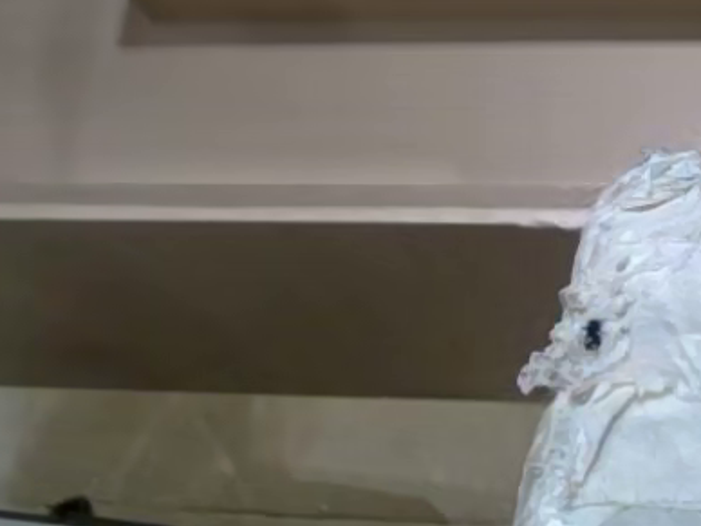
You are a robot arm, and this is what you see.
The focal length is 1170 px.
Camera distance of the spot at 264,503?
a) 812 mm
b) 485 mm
a) 812 mm
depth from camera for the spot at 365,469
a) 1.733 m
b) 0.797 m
b) 0.797 m
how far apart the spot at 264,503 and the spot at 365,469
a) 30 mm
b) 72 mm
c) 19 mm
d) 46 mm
b) 72 mm
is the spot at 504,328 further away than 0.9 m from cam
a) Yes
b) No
b) No
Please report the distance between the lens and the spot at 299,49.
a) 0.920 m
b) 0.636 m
b) 0.636 m
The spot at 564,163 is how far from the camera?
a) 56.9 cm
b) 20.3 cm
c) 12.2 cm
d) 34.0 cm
a) 56.9 cm
